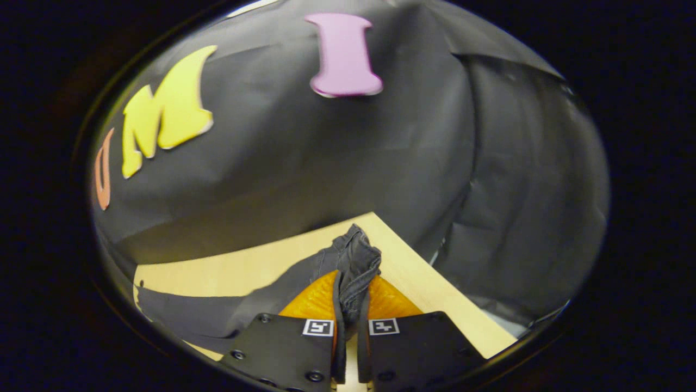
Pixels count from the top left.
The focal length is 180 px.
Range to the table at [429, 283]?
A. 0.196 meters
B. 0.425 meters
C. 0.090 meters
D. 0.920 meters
A.
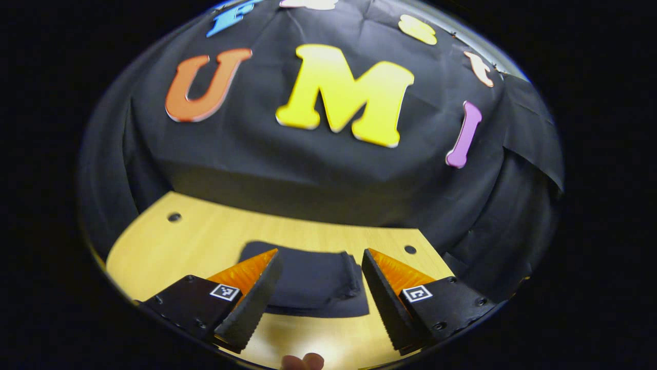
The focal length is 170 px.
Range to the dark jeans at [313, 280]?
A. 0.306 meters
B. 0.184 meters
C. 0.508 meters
A.
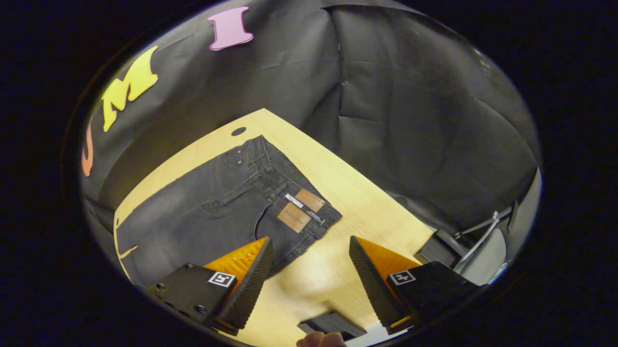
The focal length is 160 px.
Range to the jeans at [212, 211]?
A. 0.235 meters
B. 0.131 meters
A.
